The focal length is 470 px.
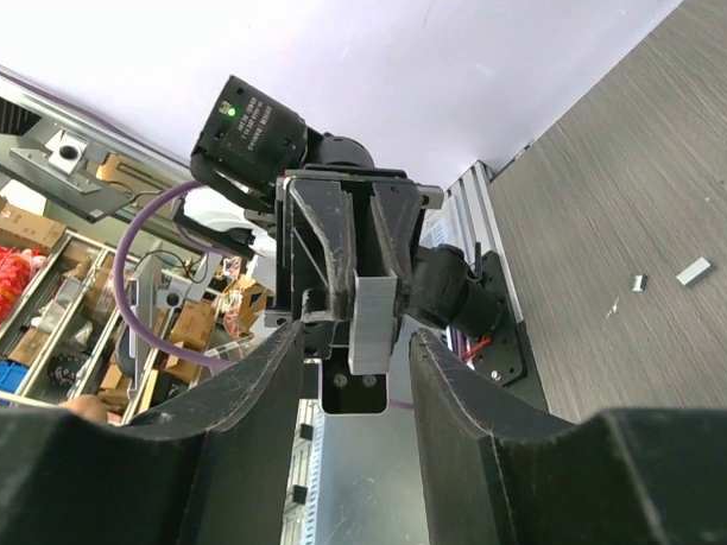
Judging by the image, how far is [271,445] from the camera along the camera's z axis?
93 mm

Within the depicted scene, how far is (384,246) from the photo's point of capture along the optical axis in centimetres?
16.7

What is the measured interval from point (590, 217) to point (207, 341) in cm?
344.4

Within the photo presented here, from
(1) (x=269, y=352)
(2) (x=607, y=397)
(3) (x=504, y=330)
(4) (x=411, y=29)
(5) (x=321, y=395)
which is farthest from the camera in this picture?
(4) (x=411, y=29)

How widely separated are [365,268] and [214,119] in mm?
155

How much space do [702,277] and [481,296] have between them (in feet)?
0.73

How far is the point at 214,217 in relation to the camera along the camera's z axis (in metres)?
0.50

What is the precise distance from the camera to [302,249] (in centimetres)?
22.0

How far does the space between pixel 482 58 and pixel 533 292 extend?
348 mm

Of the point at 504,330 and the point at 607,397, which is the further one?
the point at 504,330

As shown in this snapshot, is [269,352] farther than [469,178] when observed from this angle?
No

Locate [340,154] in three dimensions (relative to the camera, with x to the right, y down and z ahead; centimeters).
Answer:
(-1.5, -7.5, 29.7)

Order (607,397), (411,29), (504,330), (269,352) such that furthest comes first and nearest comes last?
(411,29)
(504,330)
(607,397)
(269,352)

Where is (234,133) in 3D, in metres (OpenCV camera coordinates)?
(-0.076, -0.082, 0.273)

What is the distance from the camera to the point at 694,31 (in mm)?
505

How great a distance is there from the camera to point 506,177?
0.70 meters

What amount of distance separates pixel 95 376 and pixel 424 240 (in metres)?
3.39

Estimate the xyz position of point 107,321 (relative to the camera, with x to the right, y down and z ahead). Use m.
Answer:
(-1.997, 0.380, 3.604)

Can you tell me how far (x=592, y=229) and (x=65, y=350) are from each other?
12.574ft

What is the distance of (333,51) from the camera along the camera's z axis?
2.174 ft

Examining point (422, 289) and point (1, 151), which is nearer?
point (422, 289)

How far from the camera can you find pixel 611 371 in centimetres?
42.4

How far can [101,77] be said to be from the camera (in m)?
0.70
